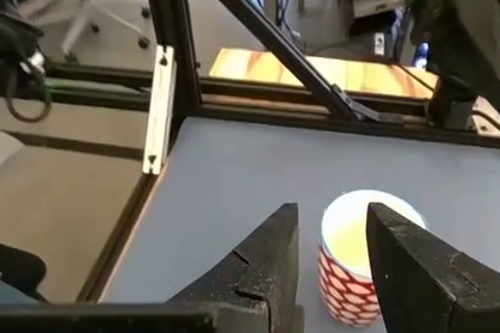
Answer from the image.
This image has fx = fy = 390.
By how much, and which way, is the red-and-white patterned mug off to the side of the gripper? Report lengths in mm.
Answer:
I need to move sideways to line up with the red-and-white patterned mug, and the move is 22 mm to the right.
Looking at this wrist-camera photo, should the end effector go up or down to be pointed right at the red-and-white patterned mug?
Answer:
In the camera picture, the jaws need to travel toward the red-and-white patterned mug by going down.
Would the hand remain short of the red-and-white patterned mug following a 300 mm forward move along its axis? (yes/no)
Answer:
no
